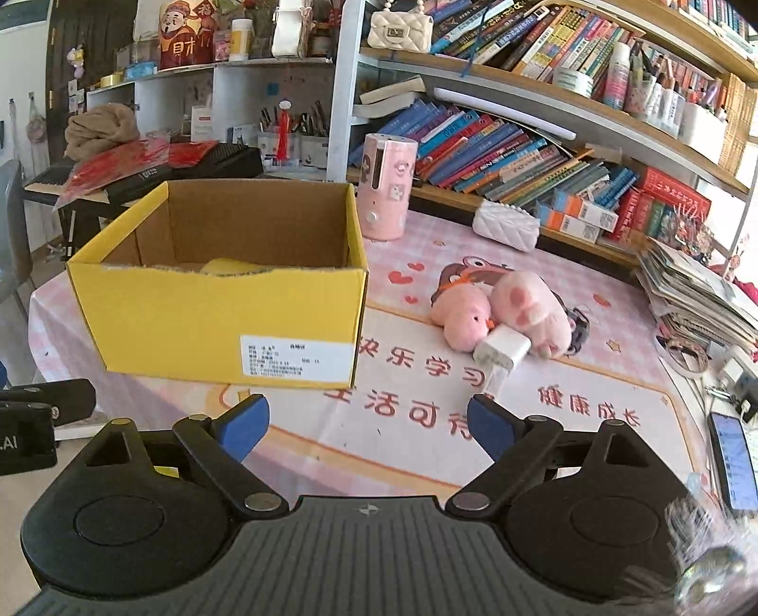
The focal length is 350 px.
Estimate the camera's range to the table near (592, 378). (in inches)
13.5 inches
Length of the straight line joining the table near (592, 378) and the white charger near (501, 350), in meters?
0.136 meters
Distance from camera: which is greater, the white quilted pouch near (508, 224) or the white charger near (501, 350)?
the white quilted pouch
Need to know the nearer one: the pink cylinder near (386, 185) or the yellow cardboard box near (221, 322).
the yellow cardboard box
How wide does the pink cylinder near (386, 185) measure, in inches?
3.2 inches
